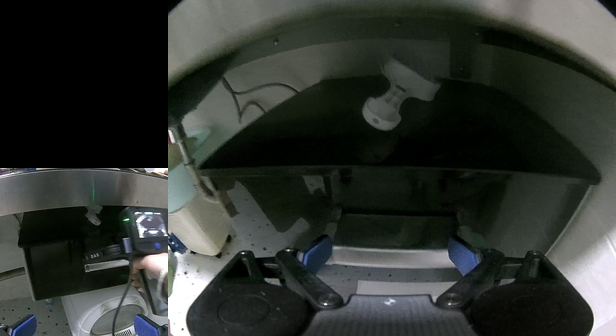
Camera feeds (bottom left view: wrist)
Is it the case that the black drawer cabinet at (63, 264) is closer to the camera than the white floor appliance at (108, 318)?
Yes
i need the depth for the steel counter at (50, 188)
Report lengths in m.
Approximately 0.274 meters
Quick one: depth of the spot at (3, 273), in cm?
Approximately 69.5 centimeters
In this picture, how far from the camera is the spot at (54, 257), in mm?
Approximately 428 millimeters
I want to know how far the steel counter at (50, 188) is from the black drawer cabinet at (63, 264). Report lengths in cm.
Approximately 22.4 centimeters
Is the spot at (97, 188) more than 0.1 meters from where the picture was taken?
Yes
